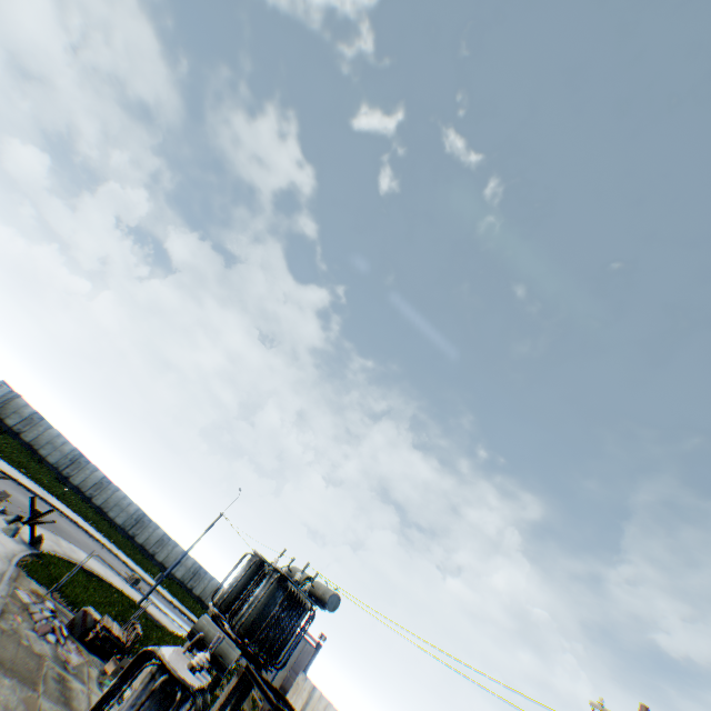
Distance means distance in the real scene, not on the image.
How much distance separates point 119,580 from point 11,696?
69.5 feet

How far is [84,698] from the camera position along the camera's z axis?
38.6ft

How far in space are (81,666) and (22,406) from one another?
40910mm

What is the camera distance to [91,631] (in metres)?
15.6

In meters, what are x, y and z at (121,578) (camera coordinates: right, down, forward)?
(-19.06, 18.15, 28.97)

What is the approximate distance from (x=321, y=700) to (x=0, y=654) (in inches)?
1155

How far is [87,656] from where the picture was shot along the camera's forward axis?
46.2ft

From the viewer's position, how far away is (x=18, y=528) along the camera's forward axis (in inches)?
706

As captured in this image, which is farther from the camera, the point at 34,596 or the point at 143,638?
the point at 143,638

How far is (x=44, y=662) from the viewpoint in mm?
11625

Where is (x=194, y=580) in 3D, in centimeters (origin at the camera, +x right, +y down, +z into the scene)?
(-2228, 3123, 4934)

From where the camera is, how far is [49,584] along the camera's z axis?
55.2ft

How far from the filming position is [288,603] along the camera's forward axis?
15016mm

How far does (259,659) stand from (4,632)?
8.60 m

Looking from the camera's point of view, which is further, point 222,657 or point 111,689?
point 222,657

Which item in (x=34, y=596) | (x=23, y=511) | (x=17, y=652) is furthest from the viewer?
(x=23, y=511)

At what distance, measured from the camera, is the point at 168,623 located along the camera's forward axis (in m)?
27.8

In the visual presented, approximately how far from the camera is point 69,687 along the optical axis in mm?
11586

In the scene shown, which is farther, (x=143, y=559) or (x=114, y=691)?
(x=143, y=559)

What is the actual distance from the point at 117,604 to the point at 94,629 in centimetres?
742

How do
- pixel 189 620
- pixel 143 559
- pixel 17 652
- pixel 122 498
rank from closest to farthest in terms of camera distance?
pixel 17 652 < pixel 189 620 < pixel 143 559 < pixel 122 498

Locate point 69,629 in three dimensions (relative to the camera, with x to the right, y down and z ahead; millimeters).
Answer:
(-11762, 11260, 14617)

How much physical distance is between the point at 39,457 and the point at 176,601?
76.6 feet
